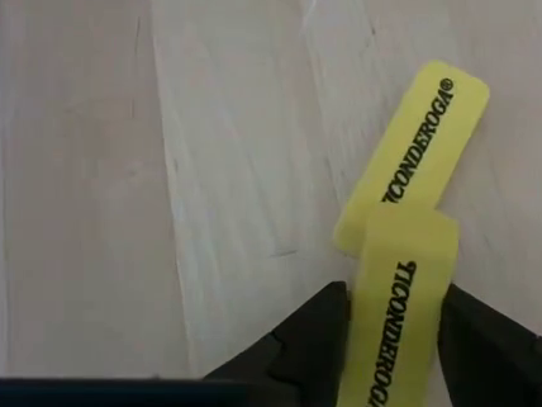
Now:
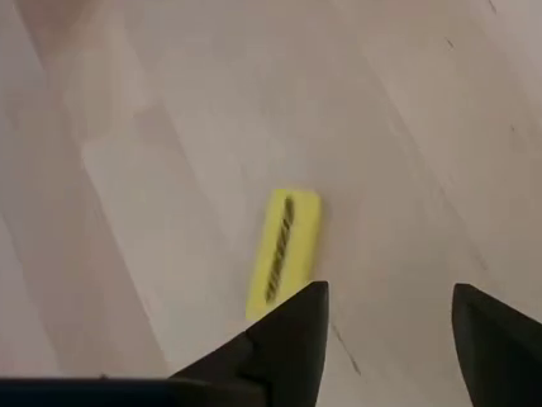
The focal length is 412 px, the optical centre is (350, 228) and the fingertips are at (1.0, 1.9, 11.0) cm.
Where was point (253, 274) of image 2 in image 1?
[363, 176]
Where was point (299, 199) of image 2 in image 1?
[461, 83]
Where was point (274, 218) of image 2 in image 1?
[416, 104]
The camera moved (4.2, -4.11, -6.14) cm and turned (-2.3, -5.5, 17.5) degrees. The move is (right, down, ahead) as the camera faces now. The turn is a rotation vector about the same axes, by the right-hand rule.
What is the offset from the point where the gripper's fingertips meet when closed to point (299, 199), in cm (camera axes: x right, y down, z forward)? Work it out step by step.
Match in image 1: (461, 83)
Lens distortion: small
Corrected for the turn = (461, 83) rotated by (2.3, 5.5, -17.5) degrees = (452, 26)
Parallax in y = 26 − 199 = -173 px
Pixels from centre = 26 − 228 = -202 px
Depth = (focal length × move down − pixels from centre × move ahead) ÷ parallax = (412 × (-4.11) − (-202) × (-6.14)) ÷ (-173) = (-1693.32 − 1240.28) ÷ (-173) = -2933.6 ÷ (-173) = 17.0 cm
Right of the camera = (x − centre x) × depth ÷ focal length = (299 − 350) × 17.0 ÷ 412 = -2.1 cm
Down from the camera = (y − centre y) × depth ÷ focal length = (199 − 228) × 17.0 ÷ 412 = -1.2 cm
From the fingertips = (right, down, depth) − fingertips = (-2.1, -1.2, 17.0) − (1.0, 1.9, 11.0) = (-3.1, -3.1, 6.0) cm
Between the fingers? no
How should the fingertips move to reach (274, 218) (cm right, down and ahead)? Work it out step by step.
Match in image 1: (416, 104)
Lens distortion: small
Corrected for the turn = (416, 104) rotated by (2.3, 5.5, -17.5) degrees = (413, 63)
Parallax in y = 63 − 218 = -155 px
Pixels from centre = 63 − 228 = -165 px
Depth = (focal length × move down − pixels from centre × move ahead) ÷ parallax = (412 × (-4.11) − (-165) × (-6.14)) ÷ (-155) = (-1693.32 − 1013.1) ÷ (-155) = -2706.42 ÷ (-155) = 17.5 cm
Right of the camera = (x − centre x) × depth ÷ focal length = (274 − 350) × 17.5 ÷ 412 = -3.2 cm
Down from the camera = (y − centre y) × depth ÷ focal length = (218 − 228) × 17.5 ÷ 412 = -0.4 cm
From the fingertips = (right, down, depth) − fingertips = (-3.2, -0.4, 17.5) − (1.0, 1.9, 11.0) = (-4.2, -2.3, 6.5) cm
Between the fingers? no
